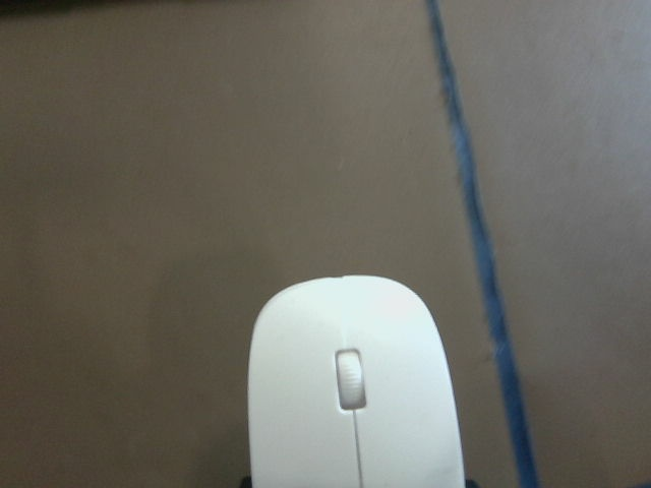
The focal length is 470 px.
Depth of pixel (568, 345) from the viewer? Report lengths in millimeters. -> 234 millimeters
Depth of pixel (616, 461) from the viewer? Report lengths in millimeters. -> 229 millimeters
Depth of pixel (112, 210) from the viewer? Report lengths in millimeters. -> 215 millimeters
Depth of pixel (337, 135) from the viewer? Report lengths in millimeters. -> 234 millimeters
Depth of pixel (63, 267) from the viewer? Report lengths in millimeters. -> 209 millimeters
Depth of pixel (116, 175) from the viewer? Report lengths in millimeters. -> 218 millimeters
